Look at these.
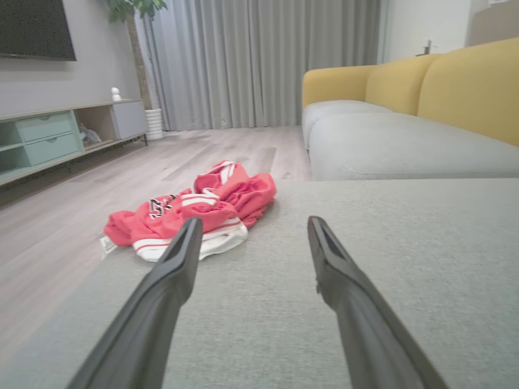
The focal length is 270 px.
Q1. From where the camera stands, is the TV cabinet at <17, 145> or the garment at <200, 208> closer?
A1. The garment

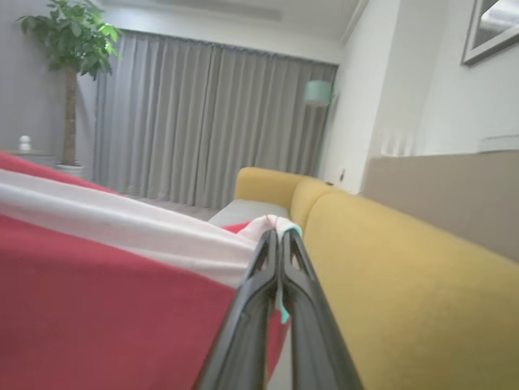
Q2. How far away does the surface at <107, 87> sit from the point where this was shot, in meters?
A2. 3.59 m

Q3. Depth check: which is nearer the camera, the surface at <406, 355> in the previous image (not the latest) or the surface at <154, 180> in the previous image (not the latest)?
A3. The surface at <406, 355> in the previous image (not the latest)

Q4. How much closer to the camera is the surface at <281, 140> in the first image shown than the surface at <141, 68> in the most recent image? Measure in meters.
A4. 0.77 m

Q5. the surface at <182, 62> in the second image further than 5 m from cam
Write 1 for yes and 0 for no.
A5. 0

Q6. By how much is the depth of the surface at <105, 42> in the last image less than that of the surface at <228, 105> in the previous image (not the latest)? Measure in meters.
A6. 0.87 m

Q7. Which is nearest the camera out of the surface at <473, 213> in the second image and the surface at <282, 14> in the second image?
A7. The surface at <473, 213> in the second image

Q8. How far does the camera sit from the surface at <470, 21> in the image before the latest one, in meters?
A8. 1.52 m

